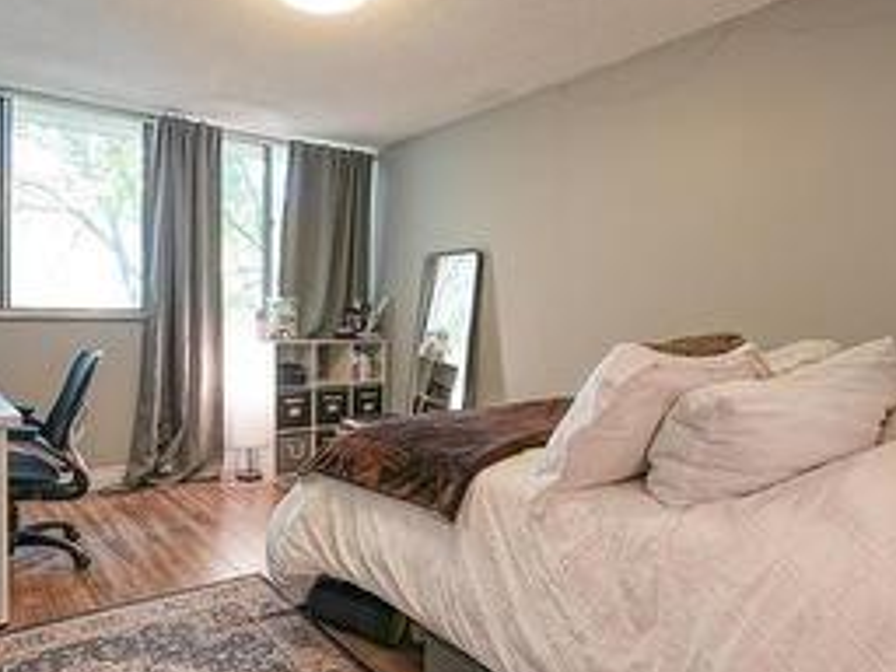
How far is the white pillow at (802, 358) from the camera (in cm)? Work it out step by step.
Endpoints: (764, 365), (840, 342)
True size ≈ 24.2 cm
Apparent size = √((840 − 764)² + (365 − 342)²) = 79 px
Focal length ≈ 650 px
Depth = focal length × true size ÷ apparent size = 650 × 24.2 ÷ 79 = 199.1 cm
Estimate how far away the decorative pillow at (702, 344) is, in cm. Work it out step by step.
Endpoints: (648, 348), (744, 337)
True size ≈ 29.6 cm
Apparent size = √((744 − 648)² + (348 − 337)²) = 97 px
Depth = focal length × true size ÷ apparent size = 650 × 29.6 ÷ 97 = 198.4 cm
